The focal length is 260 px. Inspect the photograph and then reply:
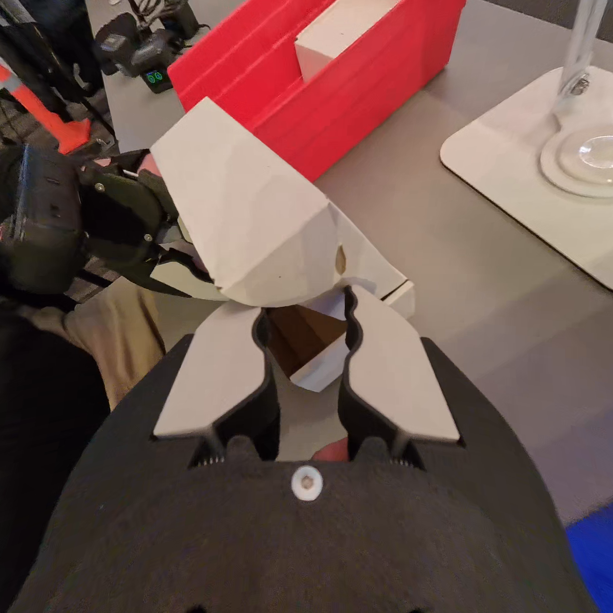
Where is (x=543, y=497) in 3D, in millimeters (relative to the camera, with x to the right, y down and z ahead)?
(47, 38, 51)

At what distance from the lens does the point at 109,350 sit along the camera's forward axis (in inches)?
12.44

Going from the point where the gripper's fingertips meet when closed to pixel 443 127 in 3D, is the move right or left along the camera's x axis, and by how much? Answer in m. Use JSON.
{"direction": "right", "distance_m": 0.154}

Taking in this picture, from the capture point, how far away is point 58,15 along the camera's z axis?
1270 millimetres

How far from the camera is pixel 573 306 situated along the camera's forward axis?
196mm

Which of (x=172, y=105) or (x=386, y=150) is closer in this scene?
(x=386, y=150)

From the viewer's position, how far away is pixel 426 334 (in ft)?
0.72

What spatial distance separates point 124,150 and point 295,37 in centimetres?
38.2

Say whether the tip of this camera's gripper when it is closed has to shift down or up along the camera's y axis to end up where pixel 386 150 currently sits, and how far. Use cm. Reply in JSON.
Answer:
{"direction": "up", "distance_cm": 17.4}

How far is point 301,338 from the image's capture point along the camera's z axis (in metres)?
0.22

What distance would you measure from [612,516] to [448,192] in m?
0.26

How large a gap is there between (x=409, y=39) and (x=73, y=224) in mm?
340

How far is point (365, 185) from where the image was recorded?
29.5 cm

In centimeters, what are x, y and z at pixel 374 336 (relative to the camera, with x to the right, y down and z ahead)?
(2.4, 1.1, 9.2)

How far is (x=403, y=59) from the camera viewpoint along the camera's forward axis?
0.27 m

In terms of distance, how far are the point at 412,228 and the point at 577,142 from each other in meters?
0.15

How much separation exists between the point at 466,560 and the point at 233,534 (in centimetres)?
3.8

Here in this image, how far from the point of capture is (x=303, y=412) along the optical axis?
22.8cm

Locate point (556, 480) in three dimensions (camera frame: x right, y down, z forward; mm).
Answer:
(161, 112, 166)

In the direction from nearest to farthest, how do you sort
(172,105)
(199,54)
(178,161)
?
1. (178,161)
2. (199,54)
3. (172,105)

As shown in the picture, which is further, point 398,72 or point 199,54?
point 199,54

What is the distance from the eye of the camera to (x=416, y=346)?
0.09 m

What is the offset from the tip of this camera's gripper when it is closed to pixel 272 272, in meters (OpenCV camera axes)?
(-0.014, -0.003, -0.044)

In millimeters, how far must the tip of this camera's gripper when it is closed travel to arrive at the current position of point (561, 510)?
211

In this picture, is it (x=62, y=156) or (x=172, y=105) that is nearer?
(x=62, y=156)

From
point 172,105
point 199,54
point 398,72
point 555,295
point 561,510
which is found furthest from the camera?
point 172,105

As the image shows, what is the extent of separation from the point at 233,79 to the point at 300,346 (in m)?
0.39
